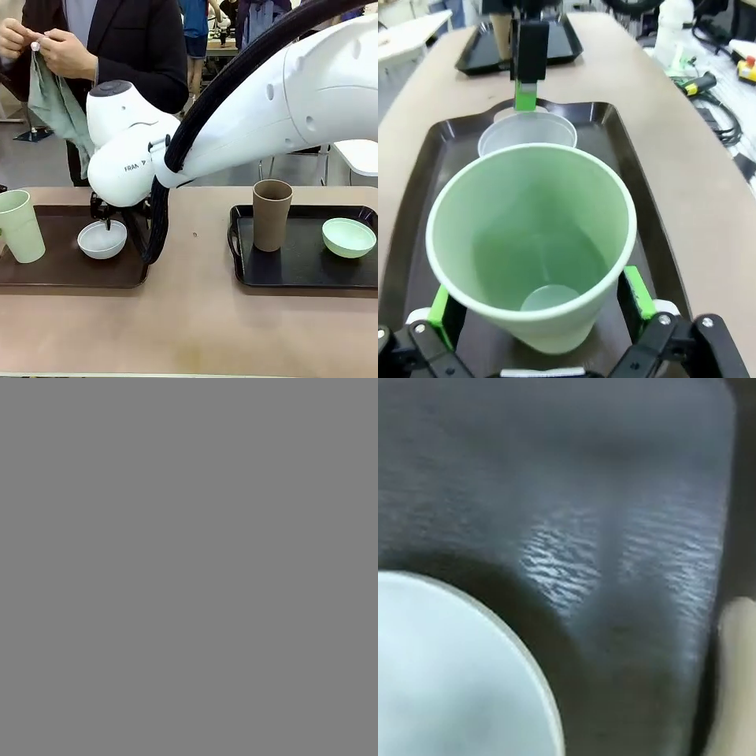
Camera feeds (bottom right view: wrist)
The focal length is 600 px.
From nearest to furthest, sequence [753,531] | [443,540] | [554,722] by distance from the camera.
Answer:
1. [554,722]
2. [753,531]
3. [443,540]

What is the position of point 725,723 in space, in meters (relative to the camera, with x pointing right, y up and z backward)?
(0.059, -0.057, -0.209)

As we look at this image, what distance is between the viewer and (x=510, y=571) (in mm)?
219

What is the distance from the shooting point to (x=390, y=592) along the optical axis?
0.597 ft

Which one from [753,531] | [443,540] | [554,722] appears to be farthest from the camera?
[443,540]

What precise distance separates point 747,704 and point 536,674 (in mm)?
82

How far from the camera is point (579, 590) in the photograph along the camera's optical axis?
21.7cm

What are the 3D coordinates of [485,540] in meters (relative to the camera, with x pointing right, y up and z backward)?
(-0.030, 0.010, -0.219)

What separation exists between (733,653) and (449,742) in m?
0.10

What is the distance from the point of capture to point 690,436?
209mm

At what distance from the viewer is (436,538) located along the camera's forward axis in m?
0.22

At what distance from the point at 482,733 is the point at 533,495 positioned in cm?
8.7

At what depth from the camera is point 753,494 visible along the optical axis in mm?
200

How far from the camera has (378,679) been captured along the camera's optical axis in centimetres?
19.5

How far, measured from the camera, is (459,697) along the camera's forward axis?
190 millimetres

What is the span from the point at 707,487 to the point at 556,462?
0.06 metres

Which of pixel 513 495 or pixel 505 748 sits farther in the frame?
pixel 513 495

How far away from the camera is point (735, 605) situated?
205mm

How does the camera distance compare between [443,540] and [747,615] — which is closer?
[747,615]

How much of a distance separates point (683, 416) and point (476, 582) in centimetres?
9.8

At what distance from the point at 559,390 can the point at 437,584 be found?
8.8 cm

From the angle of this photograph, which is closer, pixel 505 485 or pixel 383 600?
pixel 383 600

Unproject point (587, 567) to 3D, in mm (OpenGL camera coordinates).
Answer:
(7, 0, -216)
